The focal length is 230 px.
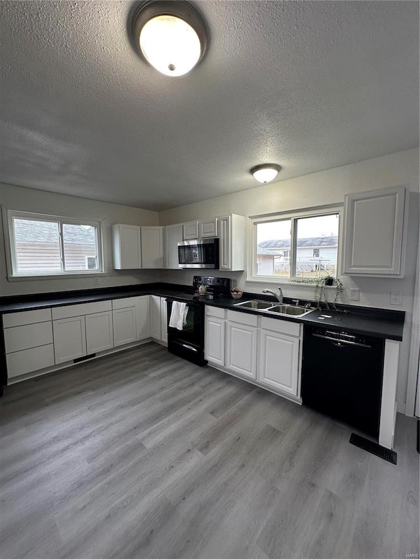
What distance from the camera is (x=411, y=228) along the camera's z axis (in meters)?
2.14

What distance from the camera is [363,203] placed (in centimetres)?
213

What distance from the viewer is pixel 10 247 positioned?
126 inches

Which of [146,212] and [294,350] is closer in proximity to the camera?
[294,350]

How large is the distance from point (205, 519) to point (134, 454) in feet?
2.33

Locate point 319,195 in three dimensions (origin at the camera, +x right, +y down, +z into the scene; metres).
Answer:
(1.29, -0.99, 2.73)

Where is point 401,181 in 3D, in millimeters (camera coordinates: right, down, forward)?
(1824, -929, 2205)

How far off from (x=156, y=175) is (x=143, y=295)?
79.0 inches

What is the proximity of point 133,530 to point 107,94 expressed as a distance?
2.58m

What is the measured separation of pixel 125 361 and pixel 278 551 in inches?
107

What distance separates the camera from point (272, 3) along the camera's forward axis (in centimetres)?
96

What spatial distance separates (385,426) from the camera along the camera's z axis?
1.83m

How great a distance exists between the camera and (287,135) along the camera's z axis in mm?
1964

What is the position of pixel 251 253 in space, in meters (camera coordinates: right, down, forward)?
(0.63, -0.38, 3.49)

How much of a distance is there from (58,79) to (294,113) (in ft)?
4.98

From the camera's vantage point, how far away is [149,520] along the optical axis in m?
1.34

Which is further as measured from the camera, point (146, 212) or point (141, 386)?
point (146, 212)

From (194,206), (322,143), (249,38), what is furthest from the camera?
(194,206)

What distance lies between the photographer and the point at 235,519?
1.34 meters

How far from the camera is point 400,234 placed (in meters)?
1.98

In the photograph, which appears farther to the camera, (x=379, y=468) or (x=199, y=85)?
(x=379, y=468)

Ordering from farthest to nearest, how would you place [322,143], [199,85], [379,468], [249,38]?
[322,143] > [379,468] > [199,85] > [249,38]

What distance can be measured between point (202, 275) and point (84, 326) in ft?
6.45
